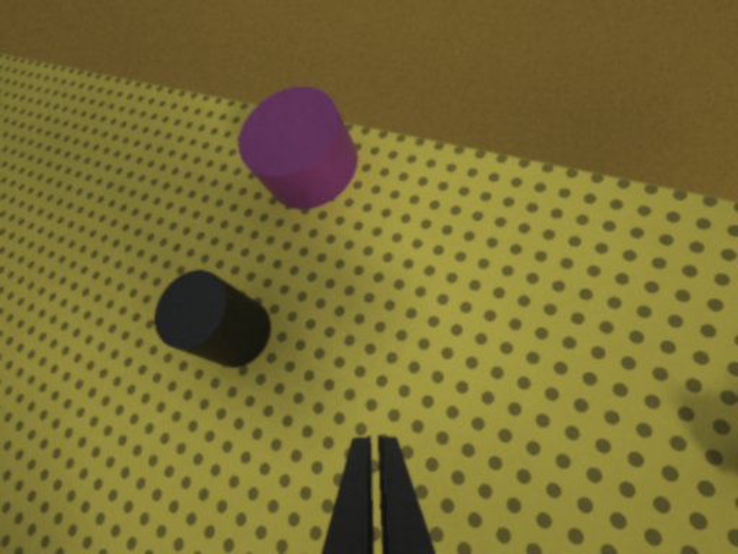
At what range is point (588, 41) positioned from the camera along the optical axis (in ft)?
4.214

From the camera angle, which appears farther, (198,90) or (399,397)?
(198,90)

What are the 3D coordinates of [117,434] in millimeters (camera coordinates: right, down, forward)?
(-95, 60, 178)

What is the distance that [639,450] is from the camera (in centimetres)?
13.0

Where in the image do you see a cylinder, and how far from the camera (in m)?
(212, 319), 0.148 m

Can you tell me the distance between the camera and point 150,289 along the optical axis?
0.656 ft

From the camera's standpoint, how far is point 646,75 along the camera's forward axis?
119.7cm

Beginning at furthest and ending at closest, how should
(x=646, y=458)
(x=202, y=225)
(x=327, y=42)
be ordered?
1. (x=327, y=42)
2. (x=202, y=225)
3. (x=646, y=458)

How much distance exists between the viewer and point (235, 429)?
166 millimetres

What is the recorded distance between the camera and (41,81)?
0.284 meters

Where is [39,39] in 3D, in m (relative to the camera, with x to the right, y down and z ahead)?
(-1.482, -1.067, 2.116)

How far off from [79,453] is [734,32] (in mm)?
1577

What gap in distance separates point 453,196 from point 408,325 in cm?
5.2

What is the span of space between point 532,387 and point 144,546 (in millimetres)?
139

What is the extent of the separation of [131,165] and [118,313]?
79mm

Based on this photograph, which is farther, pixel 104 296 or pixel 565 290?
pixel 104 296

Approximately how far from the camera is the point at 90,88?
26.7cm

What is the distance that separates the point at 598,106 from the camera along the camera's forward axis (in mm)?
1203
